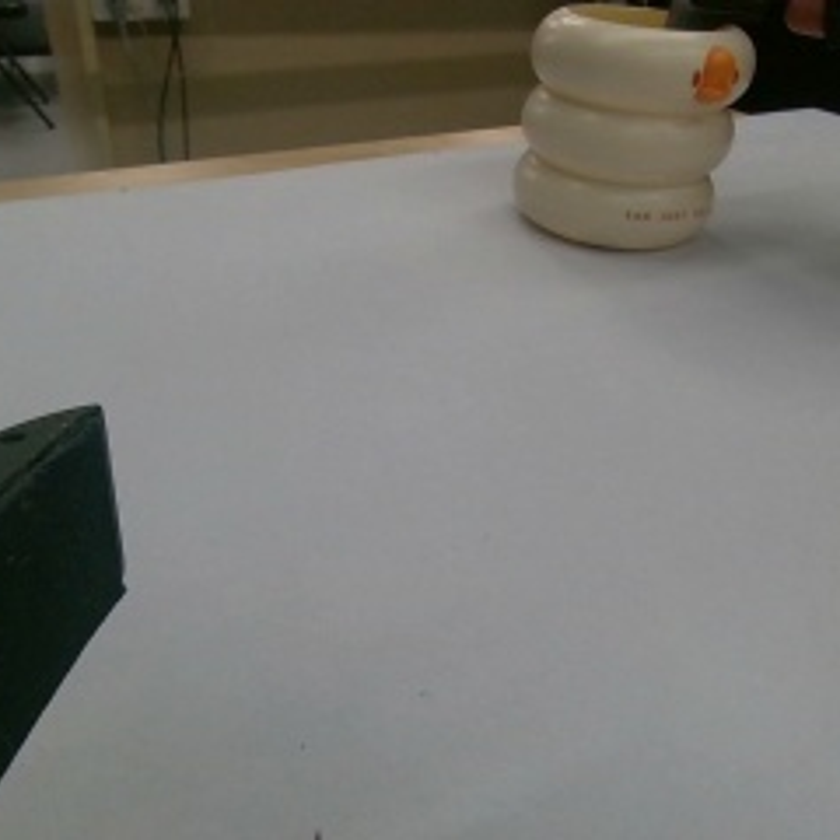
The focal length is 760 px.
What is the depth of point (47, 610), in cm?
7.6
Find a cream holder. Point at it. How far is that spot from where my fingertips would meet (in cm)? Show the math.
Where the fingertips would meet: pixel (477, 434), depth ≈ 11.2 cm
Cream holder: pixel (628, 120), depth ≈ 33.9 cm
Forward = object depth - fingertip depth = 33.9 - 11.2 = 22.7 cm
Right of the fingertips ≈ 8.8 cm
Down from the fingertips ≈ -13.6 cm
Distance = √(forward² + right² + down²) = √(22.7² + 8.8² + (-13.6)²) = 27.9 cm
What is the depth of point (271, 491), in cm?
21.6
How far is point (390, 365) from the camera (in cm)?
27.6
